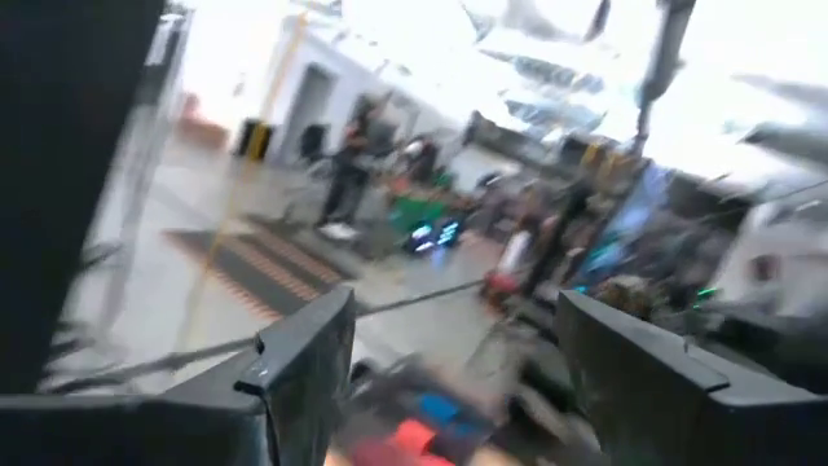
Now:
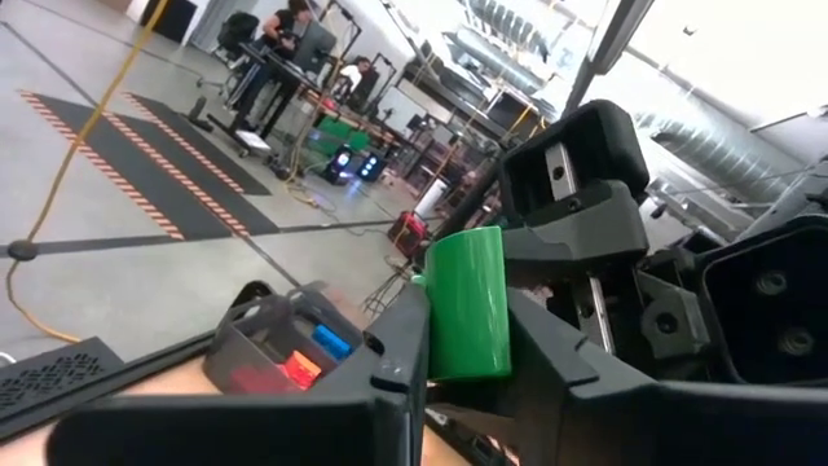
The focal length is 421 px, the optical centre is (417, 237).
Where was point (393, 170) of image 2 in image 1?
[473, 230]
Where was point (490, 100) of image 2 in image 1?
[552, 147]
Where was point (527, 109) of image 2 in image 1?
[590, 147]
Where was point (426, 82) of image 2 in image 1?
[486, 142]
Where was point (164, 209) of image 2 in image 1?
[274, 307]
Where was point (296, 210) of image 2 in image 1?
[387, 288]
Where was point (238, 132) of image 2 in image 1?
[326, 227]
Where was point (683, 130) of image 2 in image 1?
[777, 124]
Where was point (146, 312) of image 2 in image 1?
hidden
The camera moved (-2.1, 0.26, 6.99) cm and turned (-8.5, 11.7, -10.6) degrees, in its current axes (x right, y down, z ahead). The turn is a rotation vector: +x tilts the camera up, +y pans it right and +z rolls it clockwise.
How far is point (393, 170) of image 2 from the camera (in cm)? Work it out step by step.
Same point in image 1: (473, 230)
Lens distortion: small
Corrected for the turn = (473, 230) rotated by (8.5, -11.7, 10.6) degrees = (393, 170)
Disparity in x = 393 - 393 = 0 px, too small to triangulate
Estimated depth ≈ 543.2 cm
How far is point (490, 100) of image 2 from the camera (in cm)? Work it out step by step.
Same point in image 1: (552, 147)
Lens distortion: small
Corrected for the turn = (552, 147) rotated by (8.5, -11.7, 10.6) degrees = (485, 104)
Disparity in x = 485 - 490 = -5 px, too small to triangulate
Estimated depth ≈ 517.4 cm
